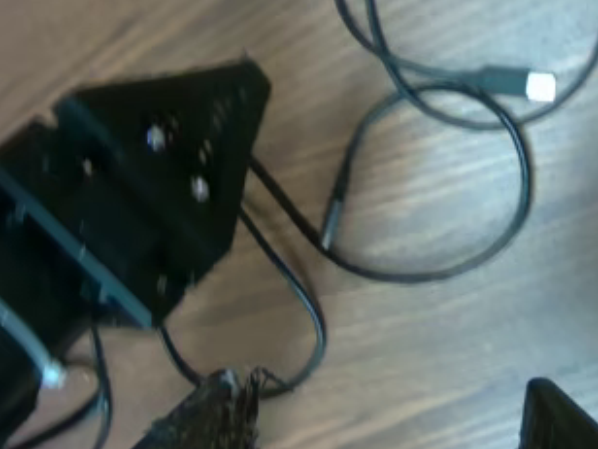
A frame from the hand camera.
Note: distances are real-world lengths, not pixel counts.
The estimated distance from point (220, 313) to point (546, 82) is 0.25m.
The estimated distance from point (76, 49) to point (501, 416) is 0.35m.
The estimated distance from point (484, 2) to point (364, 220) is 0.14m.
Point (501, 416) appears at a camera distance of 0.36m.
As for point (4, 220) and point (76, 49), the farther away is point (76, 49).
